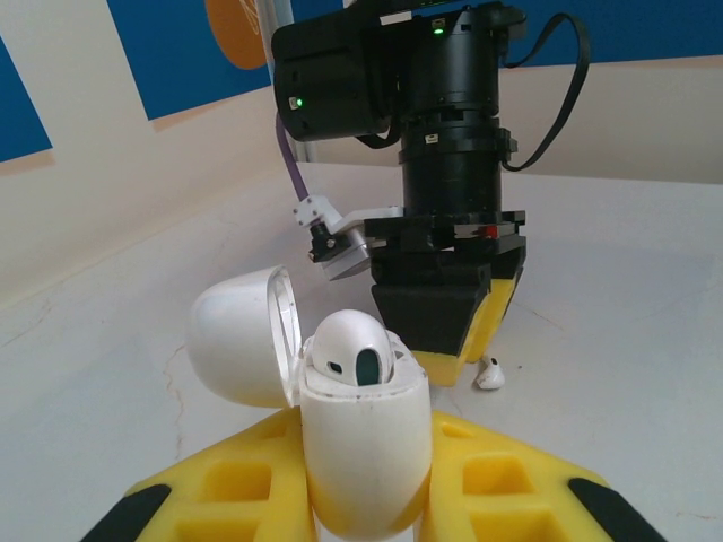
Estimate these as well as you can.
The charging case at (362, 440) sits 0.062 m from the camera.
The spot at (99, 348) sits 0.362 m from the camera.
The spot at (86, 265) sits 0.533 m from the camera.
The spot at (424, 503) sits 0.066 m from the camera.
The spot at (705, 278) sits 0.343 m from the camera.
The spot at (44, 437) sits 0.283 m from the camera.
